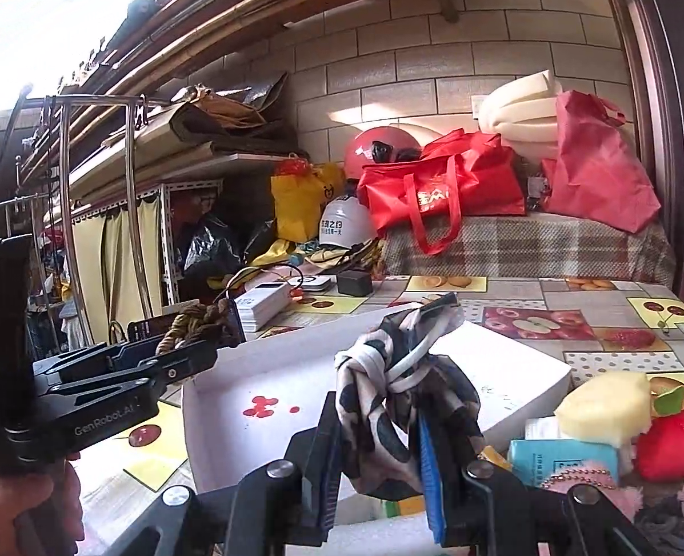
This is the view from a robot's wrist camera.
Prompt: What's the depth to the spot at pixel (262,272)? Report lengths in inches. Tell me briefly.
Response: Relative to the camera, the spot at pixel (262,272) sits at a depth of 45.2 inches.

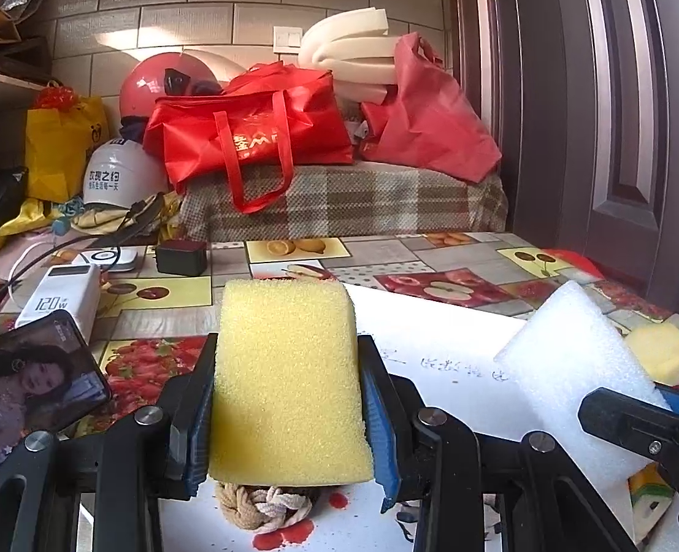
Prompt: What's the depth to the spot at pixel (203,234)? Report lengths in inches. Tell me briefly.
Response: Relative to the camera, the spot at pixel (203,234) sits at a depth of 28.1 inches.

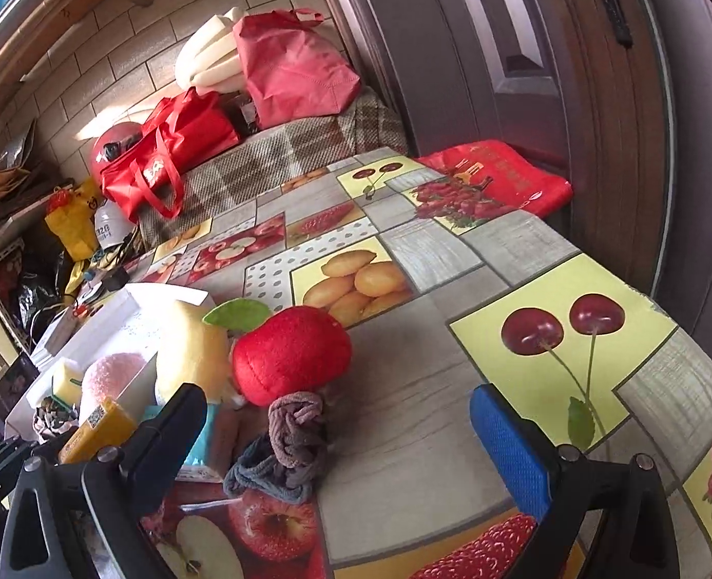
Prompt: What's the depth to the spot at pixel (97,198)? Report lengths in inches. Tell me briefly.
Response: Relative to the camera, the spot at pixel (97,198) sits at a depth of 31.1 inches.

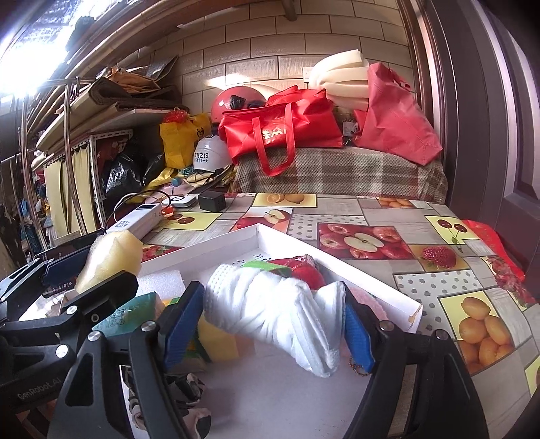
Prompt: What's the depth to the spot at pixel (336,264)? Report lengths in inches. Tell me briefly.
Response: Relative to the camera, the spot at pixel (336,264) sits at a depth of 8.1 inches.

